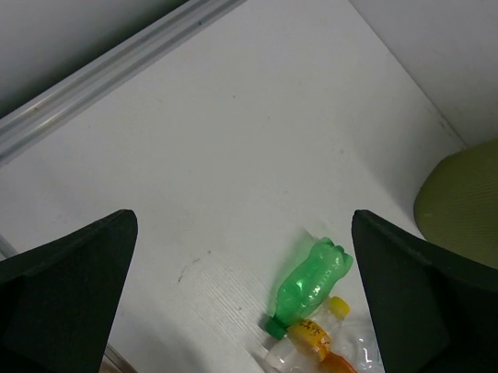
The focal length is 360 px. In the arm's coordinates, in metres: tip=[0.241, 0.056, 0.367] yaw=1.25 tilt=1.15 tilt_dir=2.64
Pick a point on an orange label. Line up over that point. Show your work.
Orange label: at (308, 337)
Going straight down, the gripper lands at: (156, 249)
Gap right in the picture ≈ 0.202 m
Gap up in the picture ≈ -0.120 m
Picture right, in the arm's axes = (cos(yaw), sin(yaw)) = (cos(1.25), sin(1.25)) = (0.315, 0.949)
Picture up, in the arm's axes = (-sin(yaw), cos(yaw)) = (-0.949, 0.315)
Move = gap right · picture right + gap up · picture up = 0.202 · (0.315, 0.949) + (-0.120) · (-0.949, 0.315) = (0.178, 0.154) m
New position = tip + move = (0.241, 0.056) + (0.178, 0.154) = (0.419, 0.210) m
Length of the move = √(0.178² + 0.154²) = 0.235 m
Already lined up (within 0.02 m)? 0.235 ≥ 0.02, so no
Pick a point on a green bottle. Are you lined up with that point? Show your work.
Green bottle: at (306, 287)
Going straight down, the gripper lands at: (156, 249)
Gap right in the picture ≈ 0.202 m
Gap up in the picture ≈ -0.053 m
Picture right, in the arm's axes = (cos(yaw), sin(yaw)) = (cos(1.25), sin(1.25)) = (0.315, 0.949)
Picture up, in the arm's axes = (-sin(yaw), cos(yaw)) = (-0.949, 0.315)
Move = gap right · picture right + gap up · picture up = 0.202 · (0.315, 0.949) + (-0.053) · (-0.949, 0.315) = (0.114, 0.175) m
New position = tip + move = (0.241, 0.056) + (0.114, 0.175) = (0.355, 0.231) m
Length of the move = √(0.114² + 0.175²) = 0.209 m
Lined up (within 0.02 m)? 0.209 ≥ 0.02, so no
